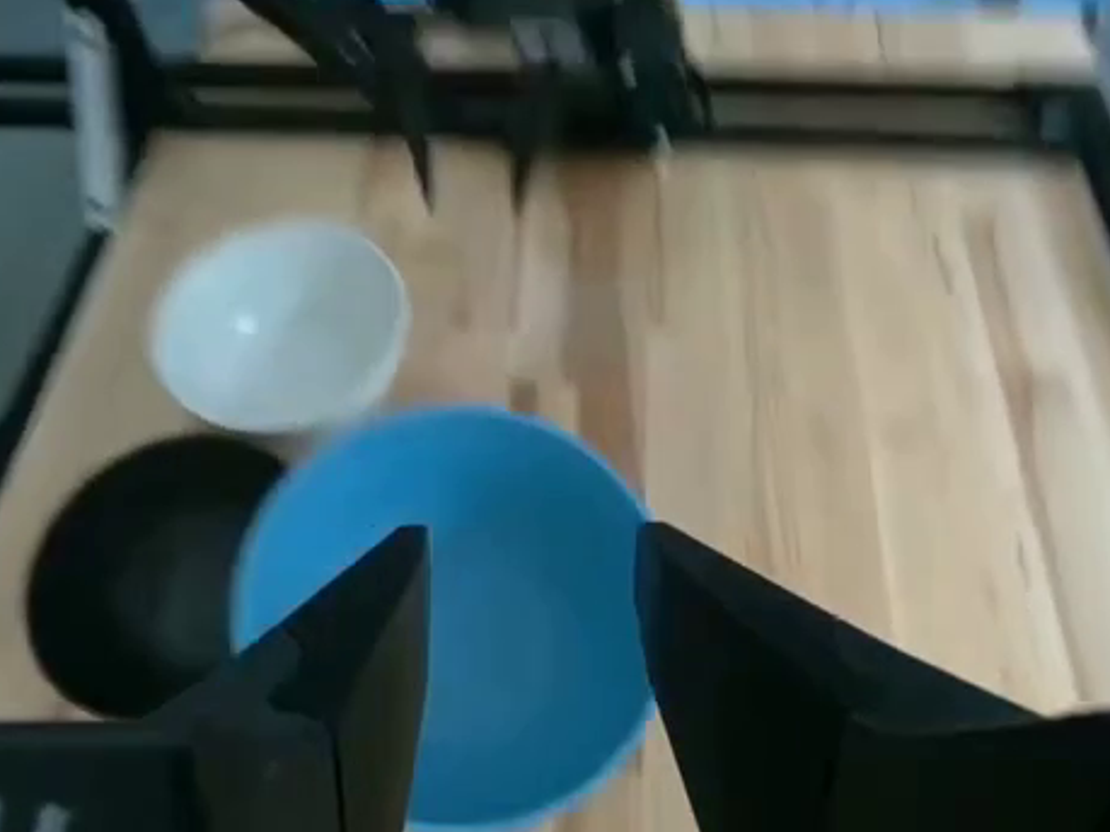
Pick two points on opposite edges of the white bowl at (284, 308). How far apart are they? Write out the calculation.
Physical size: about 15.1 cm
Edge pixels: (152, 349), (407, 307)
Apparent size = sqrt((407 - 152)^2 + (349 - 307)^2) = 258 px
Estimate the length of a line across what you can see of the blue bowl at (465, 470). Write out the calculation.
Physical size: about 14.9 cm
Edge pixels: (322, 450), (620, 764)
Apparent size = sqrt((620 - 322)^2 + (764 - 450)^2) = 433 px
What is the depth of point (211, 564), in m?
0.448
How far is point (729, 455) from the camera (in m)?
0.487
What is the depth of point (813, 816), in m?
0.062
